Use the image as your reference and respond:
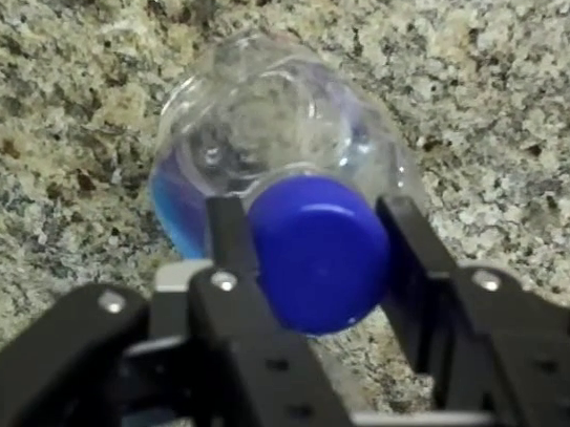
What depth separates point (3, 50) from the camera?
0.33m

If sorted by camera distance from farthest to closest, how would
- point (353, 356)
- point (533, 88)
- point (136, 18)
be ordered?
1. point (353, 356)
2. point (533, 88)
3. point (136, 18)

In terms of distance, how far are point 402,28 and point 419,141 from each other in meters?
0.06

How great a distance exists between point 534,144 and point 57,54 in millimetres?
236

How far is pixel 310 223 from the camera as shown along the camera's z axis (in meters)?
0.16

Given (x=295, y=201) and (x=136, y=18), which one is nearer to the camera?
(x=295, y=201)

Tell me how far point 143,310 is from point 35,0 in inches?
9.85

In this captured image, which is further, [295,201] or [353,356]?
[353,356]

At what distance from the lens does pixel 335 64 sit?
0.37 meters

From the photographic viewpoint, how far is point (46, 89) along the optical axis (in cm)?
34.1

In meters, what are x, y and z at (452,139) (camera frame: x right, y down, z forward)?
(0.080, -0.037, 0.390)

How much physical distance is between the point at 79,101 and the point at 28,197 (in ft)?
0.17

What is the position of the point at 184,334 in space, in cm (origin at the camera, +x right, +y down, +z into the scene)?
(-1.6, 1.9, 12.0)

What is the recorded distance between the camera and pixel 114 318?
118 mm

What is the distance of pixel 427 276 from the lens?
0.15 metres

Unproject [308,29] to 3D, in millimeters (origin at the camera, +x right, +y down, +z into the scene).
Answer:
(10, -85, 358)

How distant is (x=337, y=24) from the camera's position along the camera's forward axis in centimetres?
36.0

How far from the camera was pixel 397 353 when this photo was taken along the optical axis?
420 millimetres

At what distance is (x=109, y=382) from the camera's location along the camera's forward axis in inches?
4.52

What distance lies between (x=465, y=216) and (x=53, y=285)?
209mm

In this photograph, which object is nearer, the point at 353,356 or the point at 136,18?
the point at 136,18

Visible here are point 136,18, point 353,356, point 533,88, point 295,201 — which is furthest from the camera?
point 353,356

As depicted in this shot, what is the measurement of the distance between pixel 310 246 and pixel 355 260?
0.01m
